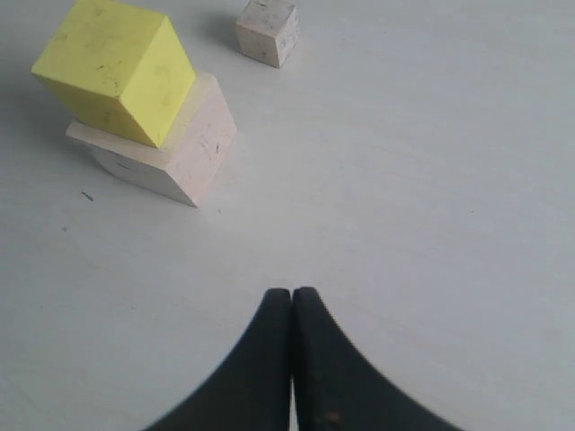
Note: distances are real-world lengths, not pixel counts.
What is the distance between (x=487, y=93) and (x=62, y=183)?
0.372 meters

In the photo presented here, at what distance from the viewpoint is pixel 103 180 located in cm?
38.4

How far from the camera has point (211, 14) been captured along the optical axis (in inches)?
17.27

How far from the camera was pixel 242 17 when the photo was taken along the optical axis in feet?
1.248

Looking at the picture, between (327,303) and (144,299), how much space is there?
0.141m

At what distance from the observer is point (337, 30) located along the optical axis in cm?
41.7

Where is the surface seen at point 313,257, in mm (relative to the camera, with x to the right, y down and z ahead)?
(21, 45, 342)

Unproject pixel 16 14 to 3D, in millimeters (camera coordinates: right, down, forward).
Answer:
(-281, -192, 465)

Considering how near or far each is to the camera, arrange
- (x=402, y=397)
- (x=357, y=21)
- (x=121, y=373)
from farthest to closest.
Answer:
(x=357, y=21), (x=121, y=373), (x=402, y=397)

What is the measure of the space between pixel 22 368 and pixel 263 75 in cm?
30.7

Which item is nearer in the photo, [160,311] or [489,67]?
[160,311]

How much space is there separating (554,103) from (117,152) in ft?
1.131

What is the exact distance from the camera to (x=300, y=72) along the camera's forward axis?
404mm

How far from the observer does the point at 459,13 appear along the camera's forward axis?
40.9 centimetres

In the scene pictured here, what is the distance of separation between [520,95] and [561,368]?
0.702 ft

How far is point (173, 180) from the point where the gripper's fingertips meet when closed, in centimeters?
21.1

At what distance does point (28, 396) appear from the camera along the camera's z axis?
327 mm

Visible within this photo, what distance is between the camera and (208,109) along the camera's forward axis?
32.1 cm

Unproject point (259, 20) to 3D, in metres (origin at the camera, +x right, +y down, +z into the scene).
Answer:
(-0.023, -0.152, 0.377)

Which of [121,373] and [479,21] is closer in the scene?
[121,373]

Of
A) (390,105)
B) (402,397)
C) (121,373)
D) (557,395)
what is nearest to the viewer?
(402,397)

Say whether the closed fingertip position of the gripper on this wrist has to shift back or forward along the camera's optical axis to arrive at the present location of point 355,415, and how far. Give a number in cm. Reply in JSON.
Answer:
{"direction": "back", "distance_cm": 5.8}

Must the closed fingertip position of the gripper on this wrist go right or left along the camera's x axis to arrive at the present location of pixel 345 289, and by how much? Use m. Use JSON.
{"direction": "right", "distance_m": 0.043}

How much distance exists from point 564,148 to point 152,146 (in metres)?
0.314

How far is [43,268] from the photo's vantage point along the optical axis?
0.361 metres

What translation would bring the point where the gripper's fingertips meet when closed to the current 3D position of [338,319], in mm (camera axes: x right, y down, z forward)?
(36, 54, 204)

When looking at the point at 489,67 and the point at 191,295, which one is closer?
the point at 191,295
